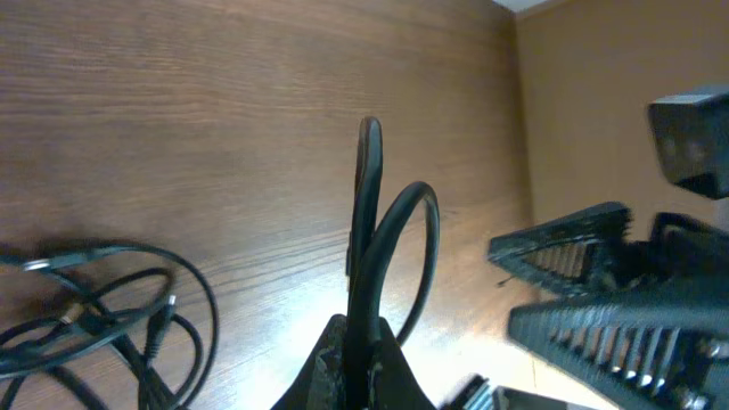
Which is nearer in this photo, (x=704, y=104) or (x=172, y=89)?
(x=704, y=104)

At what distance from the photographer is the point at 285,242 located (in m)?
0.398

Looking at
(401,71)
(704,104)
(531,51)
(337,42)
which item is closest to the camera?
(704,104)

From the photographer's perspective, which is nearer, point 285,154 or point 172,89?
point 172,89

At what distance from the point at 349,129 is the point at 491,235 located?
1.412 ft

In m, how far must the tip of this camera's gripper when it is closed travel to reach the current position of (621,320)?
0.100

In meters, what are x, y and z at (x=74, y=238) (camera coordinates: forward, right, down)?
(0.267, -0.212, 0.024)

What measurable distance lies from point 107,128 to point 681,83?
2.976 ft

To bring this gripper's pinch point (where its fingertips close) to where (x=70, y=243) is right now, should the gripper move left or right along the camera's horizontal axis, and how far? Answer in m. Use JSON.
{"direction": "left", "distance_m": 0.213}

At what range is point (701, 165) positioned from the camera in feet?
0.513

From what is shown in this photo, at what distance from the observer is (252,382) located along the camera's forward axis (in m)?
0.367

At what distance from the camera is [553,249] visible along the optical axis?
0.219 metres

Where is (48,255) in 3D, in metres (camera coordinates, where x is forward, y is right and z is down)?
(0.256, -0.222, 0.035)

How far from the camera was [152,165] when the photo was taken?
1.003ft

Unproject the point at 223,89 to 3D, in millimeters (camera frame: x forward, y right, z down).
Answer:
(353, -135, -111)

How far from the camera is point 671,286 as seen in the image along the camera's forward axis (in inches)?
5.25

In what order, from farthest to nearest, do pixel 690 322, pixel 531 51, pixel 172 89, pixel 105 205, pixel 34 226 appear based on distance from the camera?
1. pixel 531 51
2. pixel 172 89
3. pixel 105 205
4. pixel 34 226
5. pixel 690 322

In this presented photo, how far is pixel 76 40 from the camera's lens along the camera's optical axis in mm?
271

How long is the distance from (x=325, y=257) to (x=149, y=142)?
0.219m

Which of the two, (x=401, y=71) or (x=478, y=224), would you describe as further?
(x=478, y=224)

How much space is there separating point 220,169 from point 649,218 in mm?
828

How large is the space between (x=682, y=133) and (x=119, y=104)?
362mm

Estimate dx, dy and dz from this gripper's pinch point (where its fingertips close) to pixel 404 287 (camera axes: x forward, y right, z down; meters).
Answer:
(0.452, 0.060, 0.088)

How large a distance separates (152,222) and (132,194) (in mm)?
27

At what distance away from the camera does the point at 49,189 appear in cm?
25.8

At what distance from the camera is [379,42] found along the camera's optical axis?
0.521 metres

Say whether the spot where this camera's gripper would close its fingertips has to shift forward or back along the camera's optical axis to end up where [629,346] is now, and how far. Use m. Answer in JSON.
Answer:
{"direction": "forward", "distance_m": 0.043}
